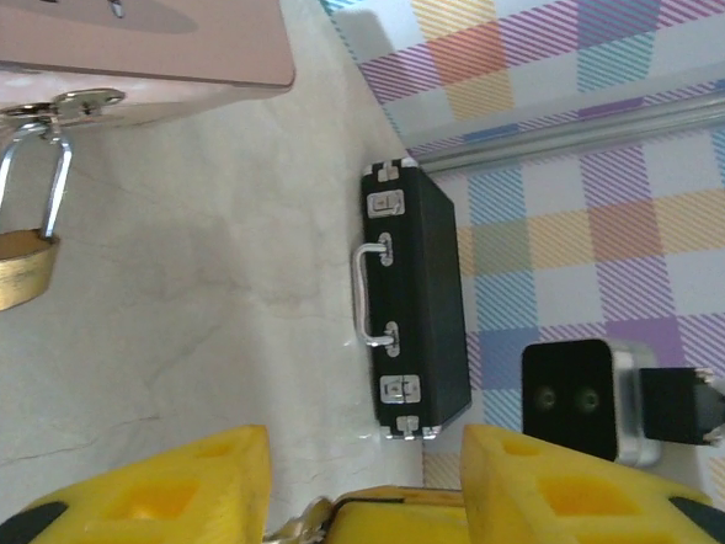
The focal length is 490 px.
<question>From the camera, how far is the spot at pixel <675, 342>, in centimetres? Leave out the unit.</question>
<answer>63.2</answer>
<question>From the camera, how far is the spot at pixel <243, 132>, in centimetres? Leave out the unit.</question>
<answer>34.1</answer>
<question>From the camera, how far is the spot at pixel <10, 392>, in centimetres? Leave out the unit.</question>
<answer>17.8</answer>
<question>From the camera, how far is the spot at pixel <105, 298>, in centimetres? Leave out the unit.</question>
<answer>22.0</answer>
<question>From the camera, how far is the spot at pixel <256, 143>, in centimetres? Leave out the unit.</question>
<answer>35.5</answer>
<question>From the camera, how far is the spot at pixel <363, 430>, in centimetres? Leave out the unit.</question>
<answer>47.7</answer>
